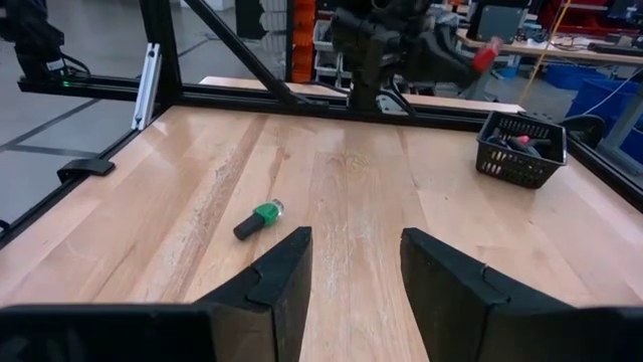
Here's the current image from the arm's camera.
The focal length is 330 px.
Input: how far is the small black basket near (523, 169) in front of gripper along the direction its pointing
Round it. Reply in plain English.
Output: Looking down the gripper's axis, the fingertips are behind the small black basket near (523, 169) by 13in.
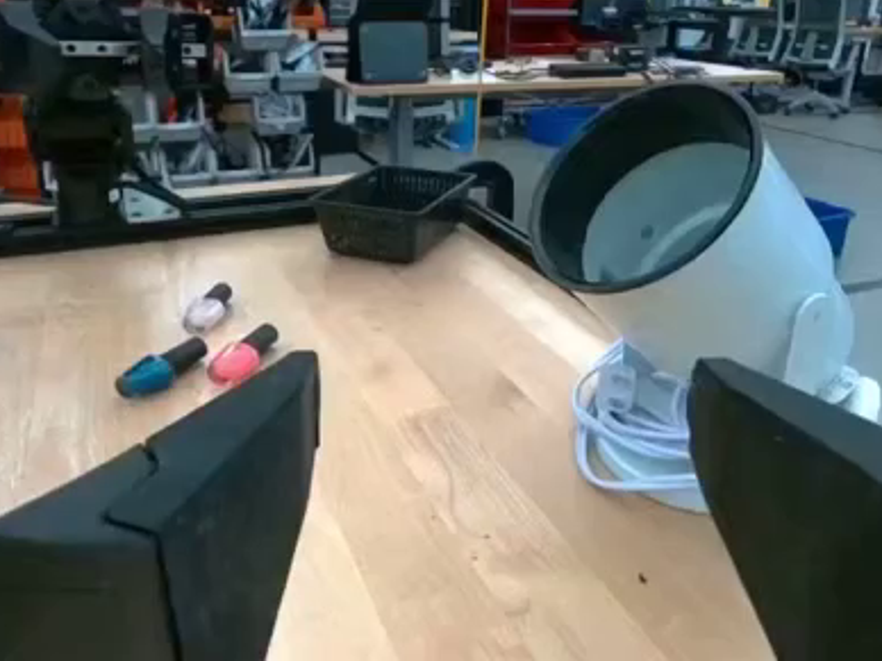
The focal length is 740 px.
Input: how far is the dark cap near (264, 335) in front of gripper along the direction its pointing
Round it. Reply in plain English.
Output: Looking down the gripper's axis, the fingertips are behind the dark cap near (264, 335) by 14in.
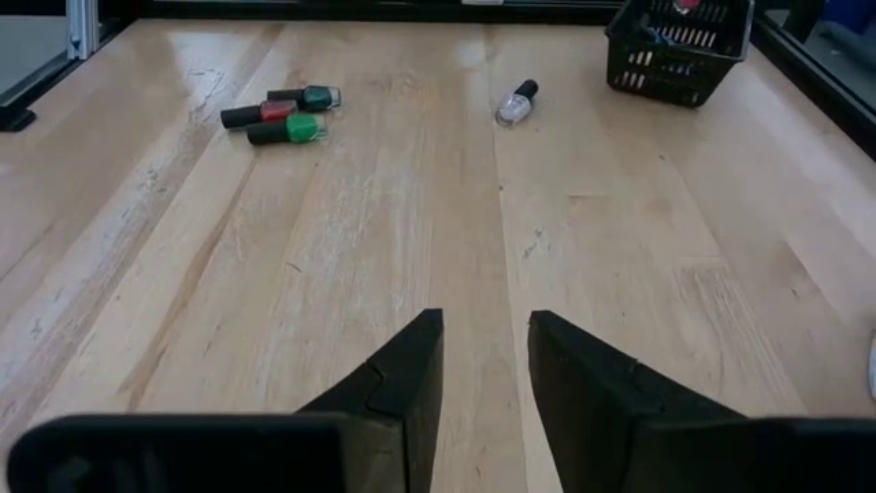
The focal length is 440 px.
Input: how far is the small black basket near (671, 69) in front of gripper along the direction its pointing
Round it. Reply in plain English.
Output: Looking down the gripper's axis, the fingertips are behind the small black basket near (671, 69) by 12in.
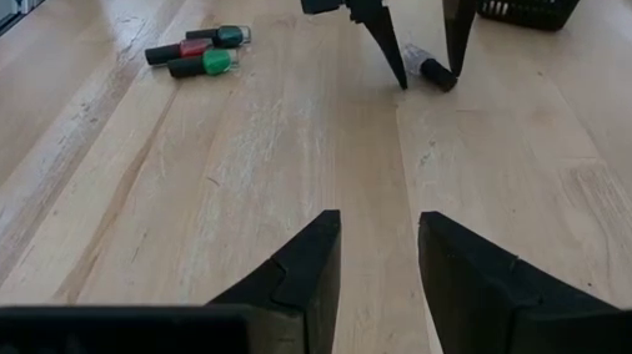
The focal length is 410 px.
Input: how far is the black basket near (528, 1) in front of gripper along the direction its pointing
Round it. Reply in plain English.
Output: Looking down the gripper's axis, the fingertips are behind the black basket near (528, 1) by 13in.
